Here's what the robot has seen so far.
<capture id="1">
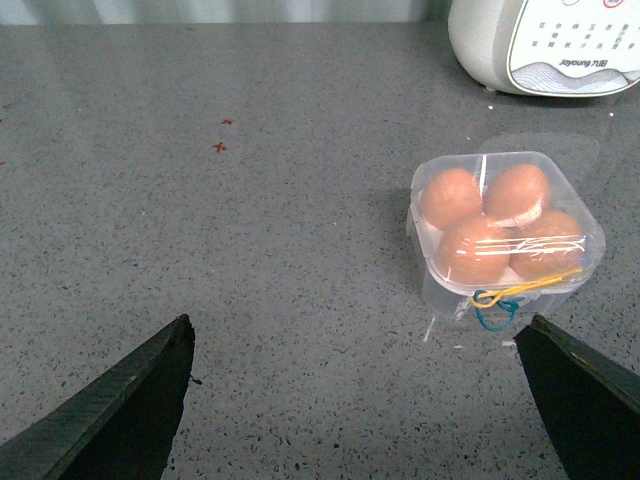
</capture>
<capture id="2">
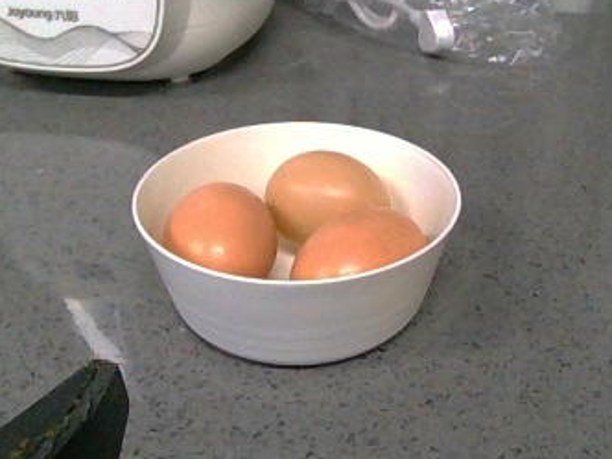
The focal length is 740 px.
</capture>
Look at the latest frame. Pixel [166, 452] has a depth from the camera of 227 mm.
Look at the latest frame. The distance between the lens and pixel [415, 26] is 565 mm.
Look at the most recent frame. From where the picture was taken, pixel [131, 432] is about 235 mm away.
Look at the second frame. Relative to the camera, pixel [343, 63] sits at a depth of 532 mm.
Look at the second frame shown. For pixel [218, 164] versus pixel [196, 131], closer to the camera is pixel [218, 164].
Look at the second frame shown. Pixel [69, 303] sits 292 mm from the camera.
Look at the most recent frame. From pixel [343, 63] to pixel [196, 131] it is 150 mm.
